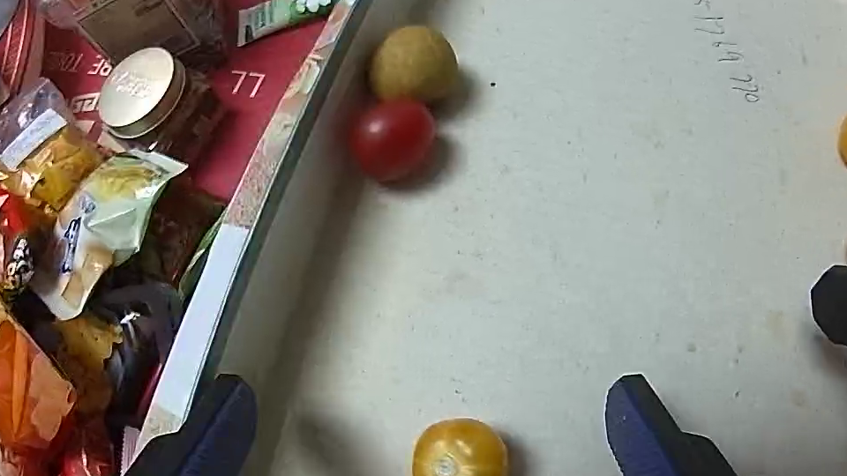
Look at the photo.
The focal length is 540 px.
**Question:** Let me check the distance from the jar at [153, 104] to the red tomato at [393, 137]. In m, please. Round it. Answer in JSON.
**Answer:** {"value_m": 0.28}

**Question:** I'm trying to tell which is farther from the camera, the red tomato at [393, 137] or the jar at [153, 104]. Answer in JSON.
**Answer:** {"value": "jar"}

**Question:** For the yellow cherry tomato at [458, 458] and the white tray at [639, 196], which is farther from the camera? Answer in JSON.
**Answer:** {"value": "white tray"}

